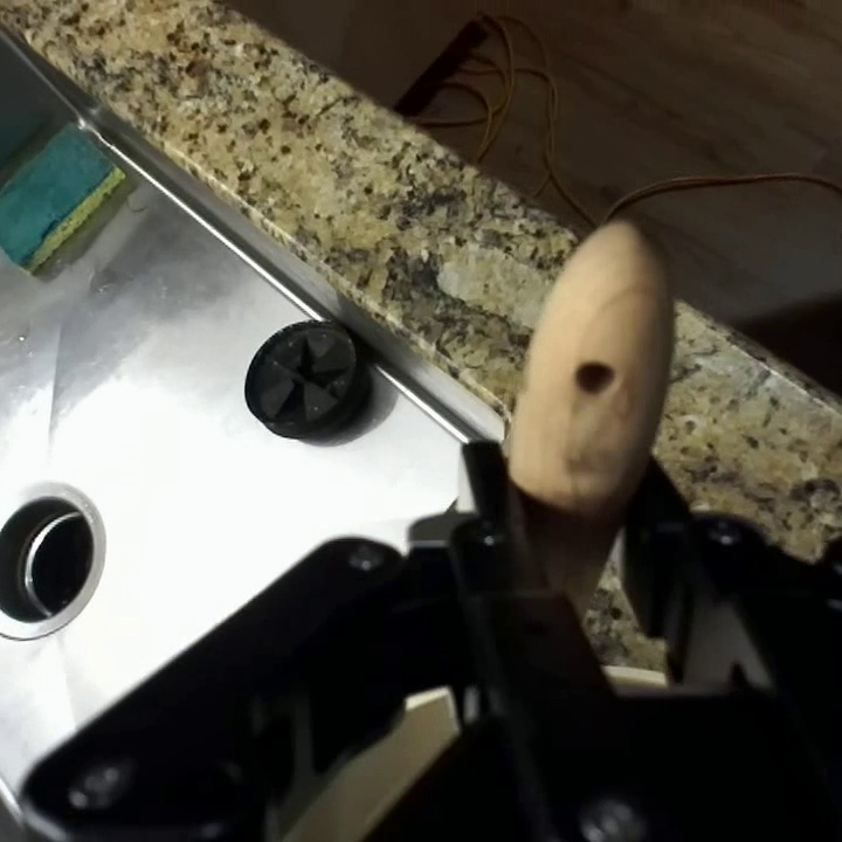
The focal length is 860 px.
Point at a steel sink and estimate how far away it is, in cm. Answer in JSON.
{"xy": [157, 515], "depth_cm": 60.7}
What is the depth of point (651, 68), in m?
1.353
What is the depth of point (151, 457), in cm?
62.2
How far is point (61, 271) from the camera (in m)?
0.689
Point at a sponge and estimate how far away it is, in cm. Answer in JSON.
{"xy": [53, 192], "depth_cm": 68.4}
